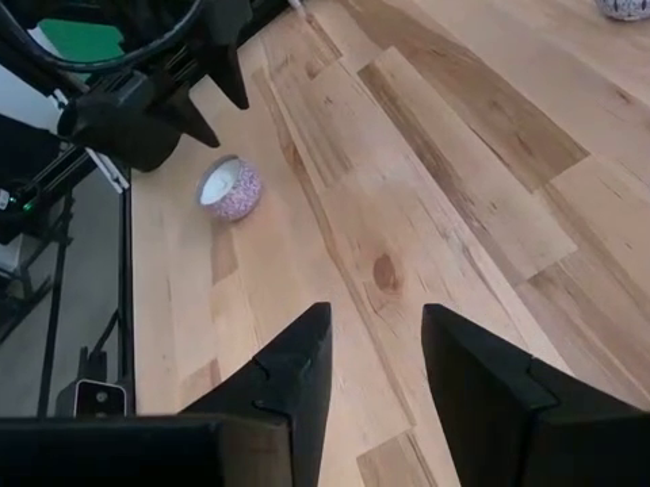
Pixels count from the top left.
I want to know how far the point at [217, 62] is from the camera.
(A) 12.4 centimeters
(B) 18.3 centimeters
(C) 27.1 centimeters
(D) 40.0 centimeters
(D)
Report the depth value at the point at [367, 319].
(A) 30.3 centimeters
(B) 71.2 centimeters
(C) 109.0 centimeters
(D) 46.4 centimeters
(A)
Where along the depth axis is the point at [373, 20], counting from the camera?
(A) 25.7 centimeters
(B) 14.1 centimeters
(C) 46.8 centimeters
(C)
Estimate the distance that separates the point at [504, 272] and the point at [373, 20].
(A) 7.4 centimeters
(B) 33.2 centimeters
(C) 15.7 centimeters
(B)
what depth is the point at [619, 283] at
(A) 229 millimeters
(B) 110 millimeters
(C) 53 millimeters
(A)
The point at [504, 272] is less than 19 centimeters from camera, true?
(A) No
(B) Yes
(A)
